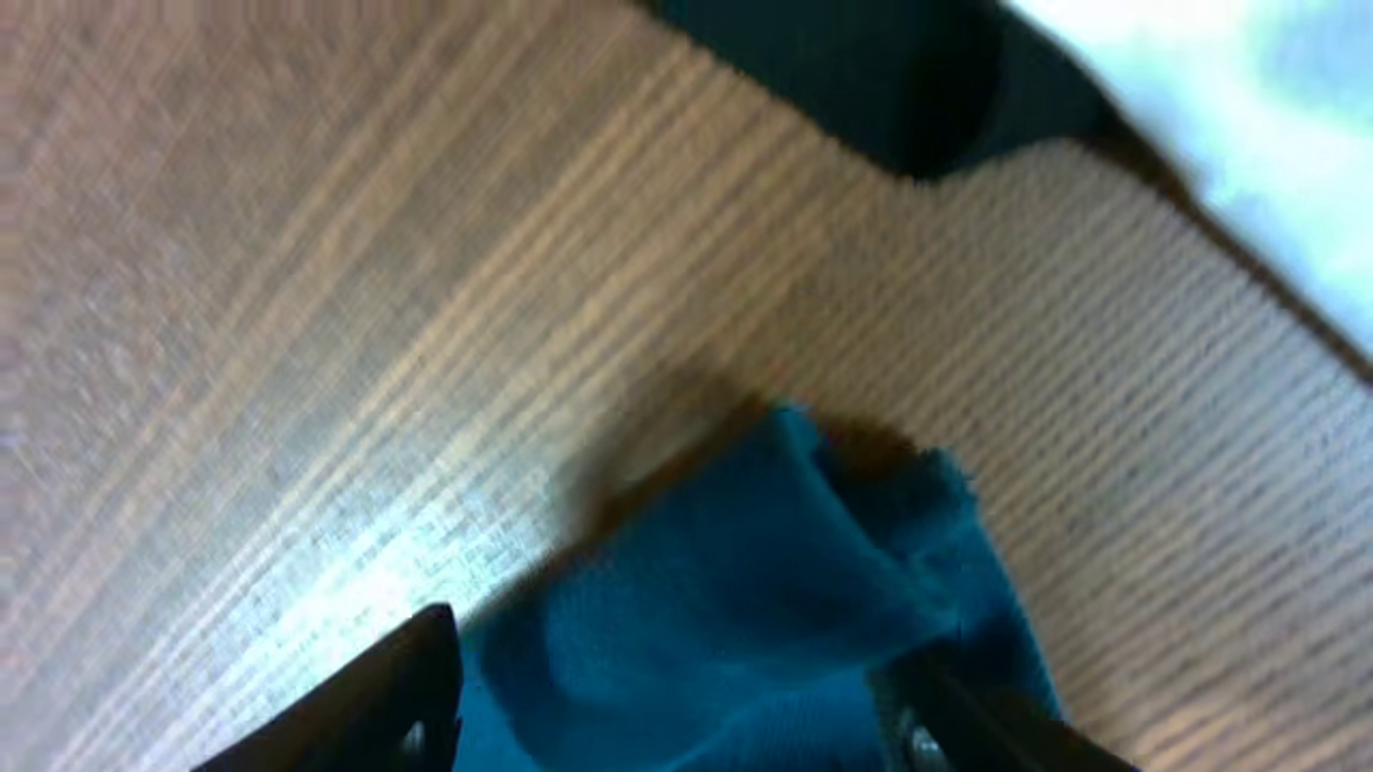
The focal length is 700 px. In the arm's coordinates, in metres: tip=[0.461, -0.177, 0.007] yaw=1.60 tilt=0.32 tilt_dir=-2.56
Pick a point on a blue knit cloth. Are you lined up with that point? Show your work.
Blue knit cloth: at (694, 657)
Where the gripper would land: (689, 608)
Error right in the picture ~ 0.001 m
Error up in the picture ~ -0.008 m
Picture right, in the arm's axes = (cos(yaw), sin(yaw)) = (cos(1.60), sin(1.60)) = (-0.029, 1.000)
Picture up, in the arm's axes = (-sin(yaw), cos(yaw)) = (-1.000, -0.029)
Move = error right * picture right + error up * picture up = 0.001 * (-0.029, 1.000) + (-0.008) * (-1.000, -0.029) = (0.008, 0.001) m
New position = tip + move = (0.461, -0.177) + (0.008, 0.001) = (0.469, -0.176) m
Distance to move = sqrt(0.008**2 + 0.001**2) = 0.008 m
Lined up (within 0.02 m)? 0.008 < 0.02, so yes
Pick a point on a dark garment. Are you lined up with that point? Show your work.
Dark garment: at (927, 78)
Where the gripper would land: (689, 608)
Error right in the picture ~ 0.029 m
Error up in the picture ~ 0.074 m
Picture right, in the arm's axes = (cos(yaw), sin(yaw)) = (cos(1.60), sin(1.60)) = (-0.029, 1.000)
Picture up, in the arm's axes = (-sin(yaw), cos(yaw)) = (-1.000, -0.029)
Move = error right * picture right + error up * picture up = 0.029 * (-0.029, 1.000) + 0.074 * (-1.000, -0.029) = (-0.075, 0.027) m
New position = tip + move = (0.461, -0.177) + (-0.075, 0.027) = (0.386, -0.150) m
Distance to move = sqrt((-0.075)**2 + 0.027**2) = 0.080 m
Lined up (within 0.02 m)? 0.080 >= 0.02, so no
